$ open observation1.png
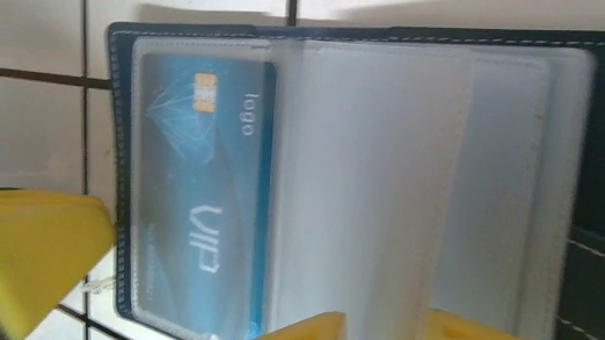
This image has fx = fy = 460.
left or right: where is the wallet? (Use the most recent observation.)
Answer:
right
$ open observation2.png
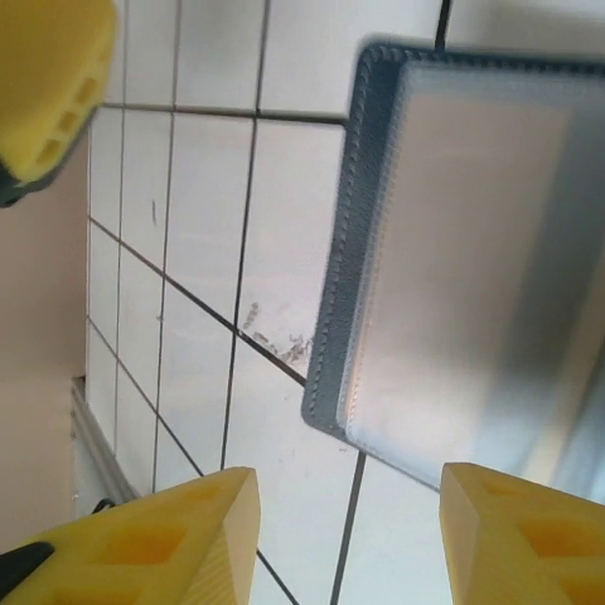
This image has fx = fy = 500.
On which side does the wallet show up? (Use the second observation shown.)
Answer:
right
